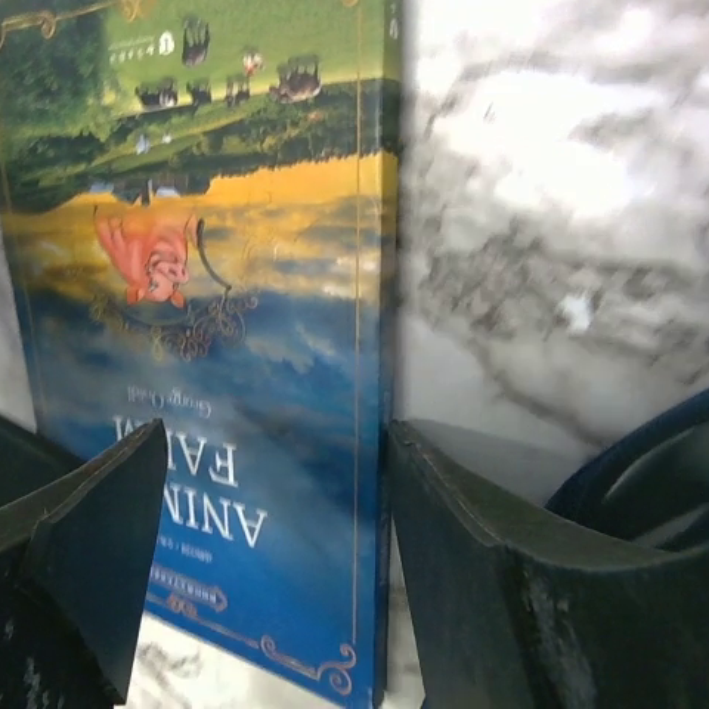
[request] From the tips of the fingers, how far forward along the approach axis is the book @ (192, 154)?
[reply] About 5.9 cm.
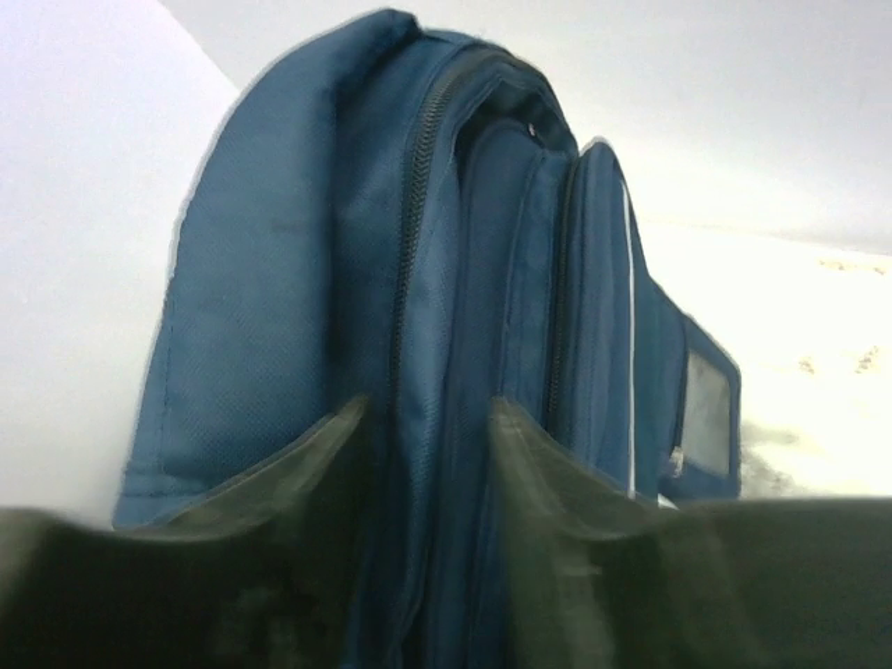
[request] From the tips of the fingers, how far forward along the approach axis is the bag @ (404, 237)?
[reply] About 3.0 cm.
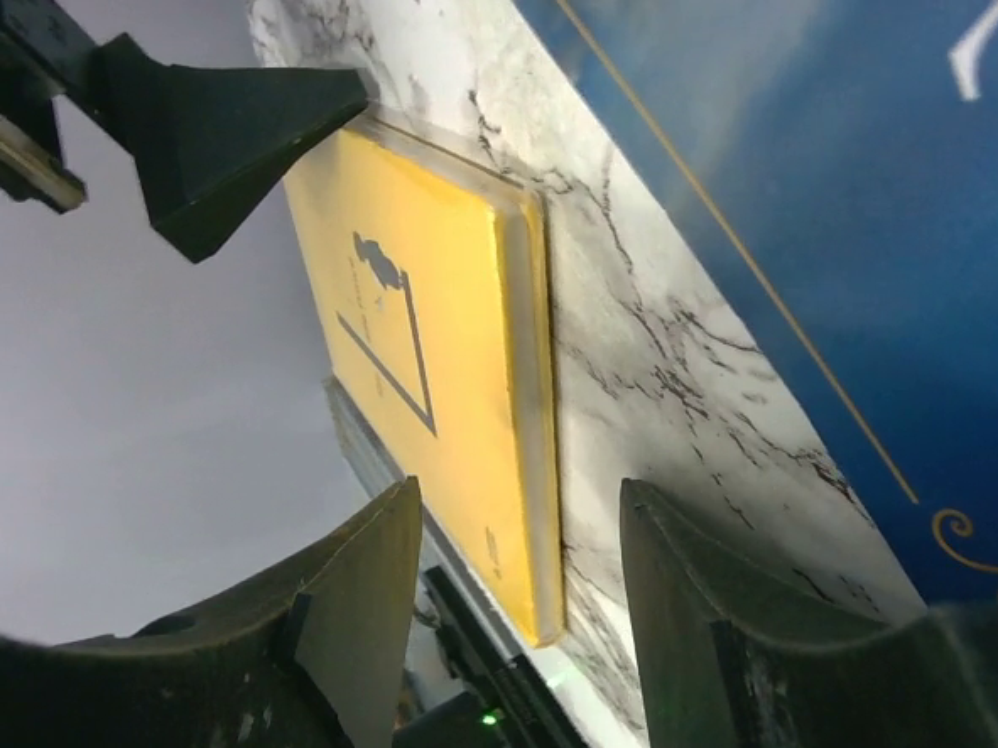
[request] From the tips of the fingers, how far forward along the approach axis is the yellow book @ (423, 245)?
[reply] About 6.5 cm.
